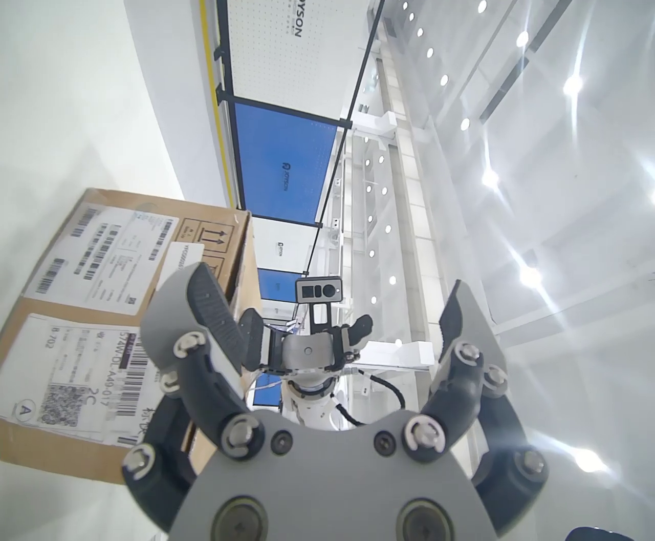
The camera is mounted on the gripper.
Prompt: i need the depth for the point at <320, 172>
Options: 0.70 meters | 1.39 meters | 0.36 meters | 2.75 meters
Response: 2.75 meters

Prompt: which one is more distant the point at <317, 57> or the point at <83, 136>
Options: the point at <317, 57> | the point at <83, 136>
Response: the point at <317, 57>

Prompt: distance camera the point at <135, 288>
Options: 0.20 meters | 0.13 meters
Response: 0.20 meters

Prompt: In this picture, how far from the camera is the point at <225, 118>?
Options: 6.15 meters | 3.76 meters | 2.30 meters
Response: 2.30 meters

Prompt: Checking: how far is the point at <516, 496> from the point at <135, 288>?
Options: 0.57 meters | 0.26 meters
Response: 0.26 meters

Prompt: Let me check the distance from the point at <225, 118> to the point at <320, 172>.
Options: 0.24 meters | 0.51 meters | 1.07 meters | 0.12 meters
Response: 1.07 meters

